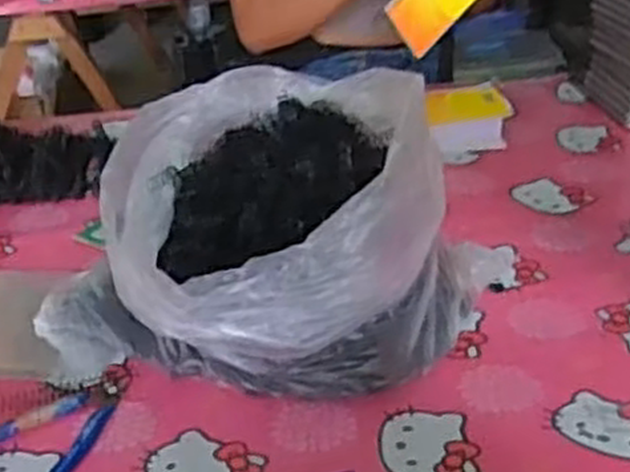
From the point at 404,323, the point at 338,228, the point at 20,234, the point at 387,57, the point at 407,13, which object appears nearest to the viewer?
the point at 338,228

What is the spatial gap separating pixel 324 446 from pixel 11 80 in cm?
200.0

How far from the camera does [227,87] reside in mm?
953

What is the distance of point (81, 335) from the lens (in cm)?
83.9

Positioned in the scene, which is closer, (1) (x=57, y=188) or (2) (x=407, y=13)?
(1) (x=57, y=188)

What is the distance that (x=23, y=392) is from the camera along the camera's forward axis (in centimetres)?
78.4

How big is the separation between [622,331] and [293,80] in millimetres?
408

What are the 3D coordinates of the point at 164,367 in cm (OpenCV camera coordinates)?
(-13.0, 11.3, 78.0)

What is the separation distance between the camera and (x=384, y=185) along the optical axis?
2.314 ft

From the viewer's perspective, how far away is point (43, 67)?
2.797 m

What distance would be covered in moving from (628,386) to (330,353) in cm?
24.4

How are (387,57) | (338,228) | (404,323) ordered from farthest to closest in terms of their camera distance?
(387,57) → (404,323) → (338,228)

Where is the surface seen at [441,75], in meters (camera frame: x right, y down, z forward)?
(0.191, -0.242, 1.442)

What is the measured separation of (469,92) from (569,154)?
16.3 centimetres

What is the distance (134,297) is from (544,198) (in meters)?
0.515

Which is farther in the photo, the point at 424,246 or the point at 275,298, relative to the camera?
the point at 424,246

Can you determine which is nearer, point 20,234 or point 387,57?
point 20,234

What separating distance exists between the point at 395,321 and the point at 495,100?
541mm

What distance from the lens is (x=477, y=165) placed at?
1.158 meters

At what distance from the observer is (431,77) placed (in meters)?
1.428

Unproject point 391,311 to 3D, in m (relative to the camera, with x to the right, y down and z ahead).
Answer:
(0.065, 0.065, 0.791)

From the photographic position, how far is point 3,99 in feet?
7.947

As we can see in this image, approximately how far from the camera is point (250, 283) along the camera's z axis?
2.277ft
